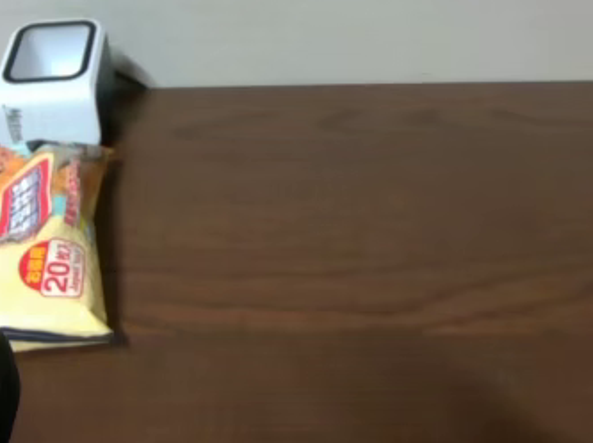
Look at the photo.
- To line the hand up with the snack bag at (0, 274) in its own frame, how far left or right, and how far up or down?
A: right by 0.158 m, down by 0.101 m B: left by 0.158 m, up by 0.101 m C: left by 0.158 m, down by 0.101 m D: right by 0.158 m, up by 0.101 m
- C: left by 0.158 m, down by 0.101 m
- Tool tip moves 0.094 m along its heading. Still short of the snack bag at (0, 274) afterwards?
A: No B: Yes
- B: Yes
